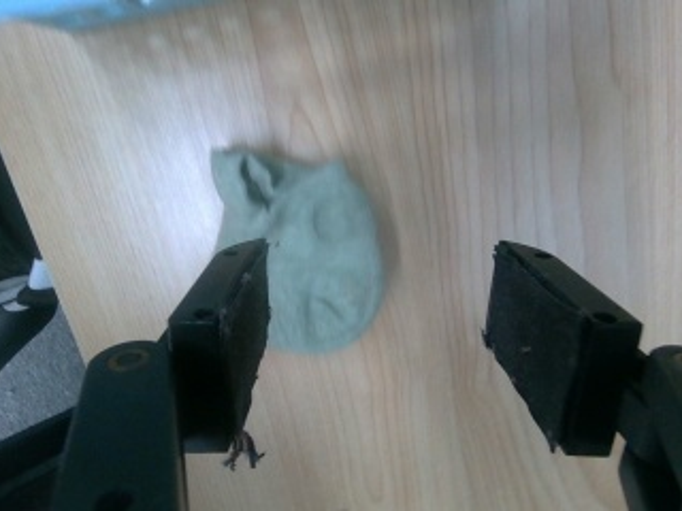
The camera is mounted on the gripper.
* **true distance the small green sock @ x=310, y=248 to the spot at x=152, y=156:** 7.8 cm
* **the small green sock @ x=310, y=248 observed depth:** 18.4 cm
* **depth of the spot at x=570, y=205:** 20.2 cm
* **camera depth of the spot at x=625, y=237:** 20.7 cm
* **nearer of the spot at x=43, y=203 and the spot at x=5, y=241:** The spot at x=43, y=203
